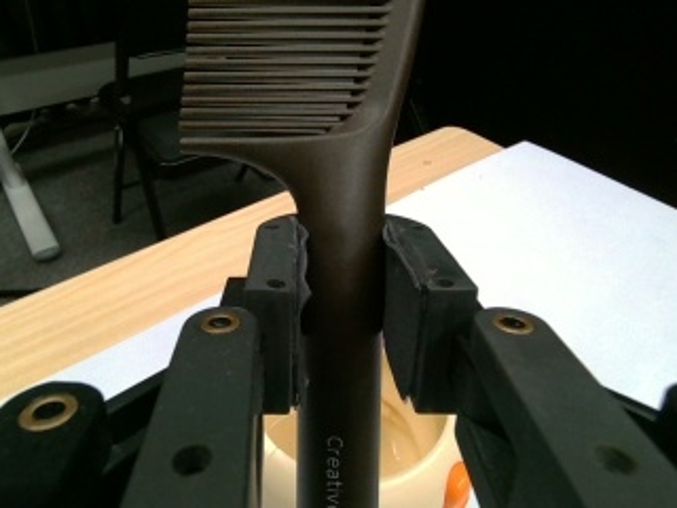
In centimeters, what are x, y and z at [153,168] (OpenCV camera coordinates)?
(-37.9, -17.6, 91.7)

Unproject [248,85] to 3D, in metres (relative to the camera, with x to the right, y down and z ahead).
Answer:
(-0.019, -0.036, 0.098)

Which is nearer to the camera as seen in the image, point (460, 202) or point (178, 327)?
point (178, 327)

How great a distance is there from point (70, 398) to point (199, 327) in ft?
0.07

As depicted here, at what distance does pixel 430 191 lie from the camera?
0.46 m

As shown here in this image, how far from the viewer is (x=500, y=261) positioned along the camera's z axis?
1.300 feet

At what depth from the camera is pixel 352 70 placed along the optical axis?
0.323 ft

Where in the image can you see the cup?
(390,466)

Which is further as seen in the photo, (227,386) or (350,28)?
(350,28)

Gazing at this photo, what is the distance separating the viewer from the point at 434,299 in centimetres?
8.0

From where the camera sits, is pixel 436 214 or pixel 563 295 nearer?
pixel 563 295

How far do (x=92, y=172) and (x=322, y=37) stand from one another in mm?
1719

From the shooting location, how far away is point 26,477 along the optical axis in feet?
0.16

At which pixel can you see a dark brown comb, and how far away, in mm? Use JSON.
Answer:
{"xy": [341, 212], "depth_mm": 99}

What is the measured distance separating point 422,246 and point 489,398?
0.04m

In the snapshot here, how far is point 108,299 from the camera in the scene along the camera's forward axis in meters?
0.34

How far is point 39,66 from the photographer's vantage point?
4.246 feet

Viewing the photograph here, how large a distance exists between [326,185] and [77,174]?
67.86 inches

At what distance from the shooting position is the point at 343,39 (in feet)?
0.32
